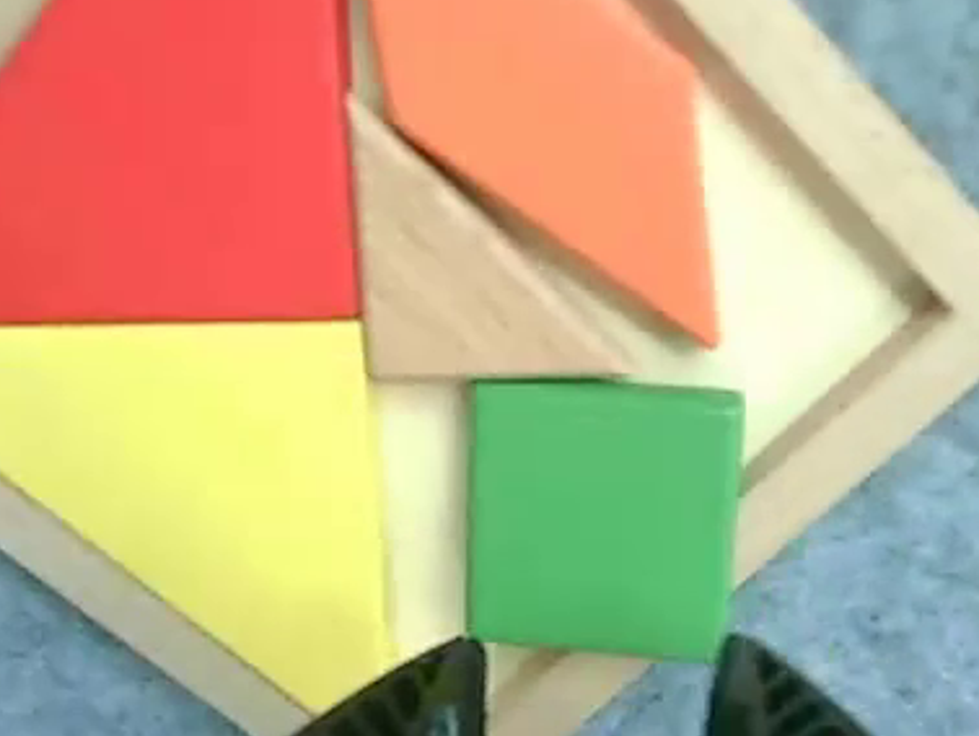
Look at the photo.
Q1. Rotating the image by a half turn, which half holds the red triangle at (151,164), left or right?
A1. Right

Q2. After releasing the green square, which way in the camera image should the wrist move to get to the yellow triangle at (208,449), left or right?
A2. Left

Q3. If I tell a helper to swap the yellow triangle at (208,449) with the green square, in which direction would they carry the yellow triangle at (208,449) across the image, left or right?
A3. Right

